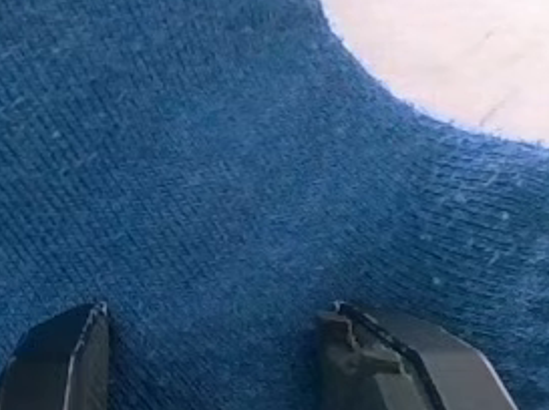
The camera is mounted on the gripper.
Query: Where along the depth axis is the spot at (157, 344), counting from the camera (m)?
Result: 0.094 m
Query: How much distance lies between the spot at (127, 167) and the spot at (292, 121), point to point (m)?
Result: 0.023 m
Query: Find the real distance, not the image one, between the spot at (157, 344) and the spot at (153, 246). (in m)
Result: 0.012 m
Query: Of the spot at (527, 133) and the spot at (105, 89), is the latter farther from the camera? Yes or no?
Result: no
